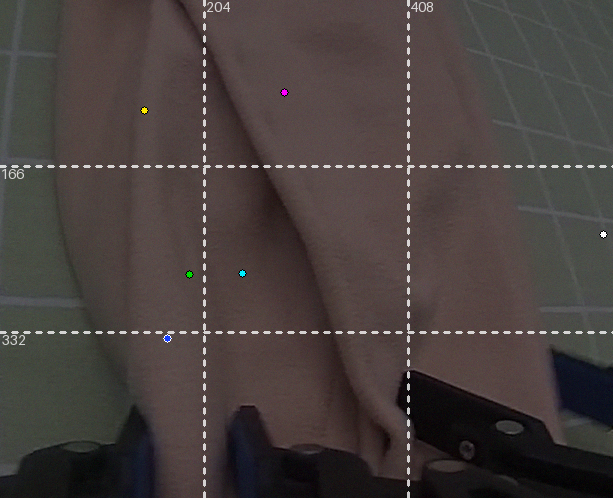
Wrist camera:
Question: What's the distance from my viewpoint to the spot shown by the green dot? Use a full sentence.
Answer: The spot shown by the green dot appears at a camera distance of 15.5 centimeters.

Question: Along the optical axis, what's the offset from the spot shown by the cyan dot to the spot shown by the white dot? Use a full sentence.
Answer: Along the optical axis, the spot shown by the white dot is offset behind the spot shown by the cyan dot by 13.8 centimeters.

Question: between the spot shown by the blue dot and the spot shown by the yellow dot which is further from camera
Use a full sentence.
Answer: Of the spot shown by the blue dot and the spot shown by the yellow dot, the one with the larger depth is the spot shown by the yellow dot.

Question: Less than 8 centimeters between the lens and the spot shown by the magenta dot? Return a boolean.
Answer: false

